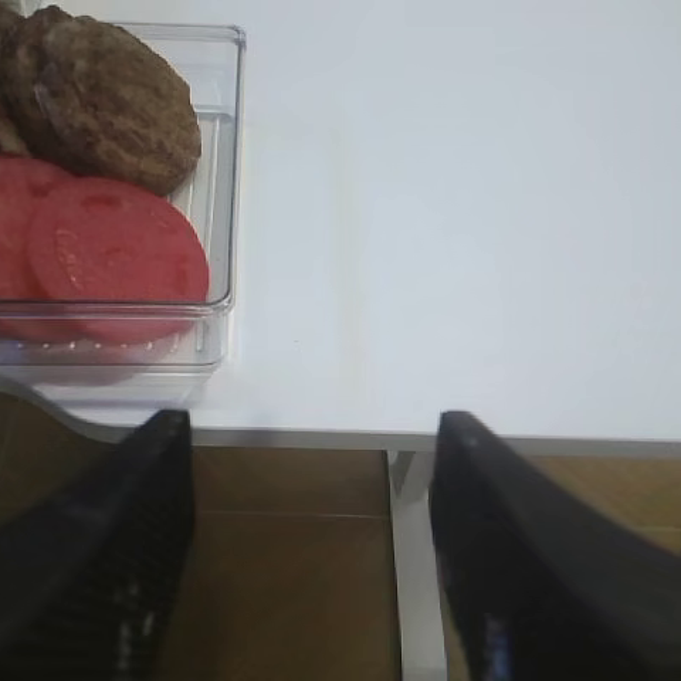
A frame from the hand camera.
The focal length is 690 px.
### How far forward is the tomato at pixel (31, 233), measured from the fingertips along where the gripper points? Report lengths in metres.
It's 0.164 m.

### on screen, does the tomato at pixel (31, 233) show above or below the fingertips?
In the photo, the tomato at pixel (31, 233) is above the fingertips.

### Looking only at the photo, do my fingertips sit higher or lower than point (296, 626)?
In the photo, the fingertips appear higher than point (296, 626).

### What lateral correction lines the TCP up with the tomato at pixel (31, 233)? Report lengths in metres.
Should be 0.111 m left.

